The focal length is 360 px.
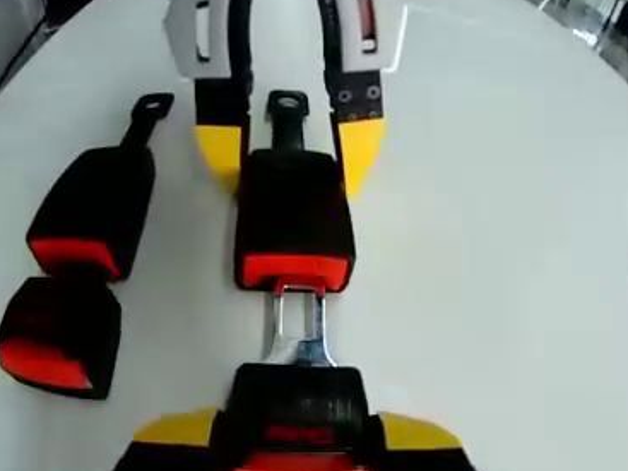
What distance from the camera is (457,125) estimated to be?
0.263m

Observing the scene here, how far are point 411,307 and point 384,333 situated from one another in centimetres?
2.0

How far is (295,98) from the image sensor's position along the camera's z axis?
0.784ft

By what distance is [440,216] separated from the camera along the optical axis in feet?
0.661

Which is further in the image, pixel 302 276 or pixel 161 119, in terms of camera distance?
pixel 161 119

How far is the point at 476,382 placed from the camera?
145 mm

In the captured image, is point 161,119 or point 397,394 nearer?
point 397,394

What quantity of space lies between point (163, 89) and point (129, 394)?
22.2 centimetres

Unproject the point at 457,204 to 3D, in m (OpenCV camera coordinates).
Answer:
(0.088, -0.020, 0.210)

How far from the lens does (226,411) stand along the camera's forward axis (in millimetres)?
112

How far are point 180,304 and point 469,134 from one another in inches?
9.38

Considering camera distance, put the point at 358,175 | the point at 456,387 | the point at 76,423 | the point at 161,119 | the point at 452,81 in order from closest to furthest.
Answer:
the point at 76,423 < the point at 456,387 < the point at 358,175 < the point at 161,119 < the point at 452,81

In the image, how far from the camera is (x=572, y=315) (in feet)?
0.569

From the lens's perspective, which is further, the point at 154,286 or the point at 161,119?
the point at 161,119

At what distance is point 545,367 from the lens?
0.153m

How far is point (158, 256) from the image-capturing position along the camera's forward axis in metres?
0.163

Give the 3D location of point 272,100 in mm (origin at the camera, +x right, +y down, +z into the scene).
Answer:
(-26, -92, 232)

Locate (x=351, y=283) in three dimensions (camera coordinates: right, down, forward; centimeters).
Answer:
(1.8, 2.2, 16.8)

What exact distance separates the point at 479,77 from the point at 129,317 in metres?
0.382

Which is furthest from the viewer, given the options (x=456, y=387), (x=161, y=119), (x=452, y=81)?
(x=452, y=81)

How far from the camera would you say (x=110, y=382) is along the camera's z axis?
119 millimetres

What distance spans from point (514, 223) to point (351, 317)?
0.432 ft

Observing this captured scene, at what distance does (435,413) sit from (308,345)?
0.064 metres
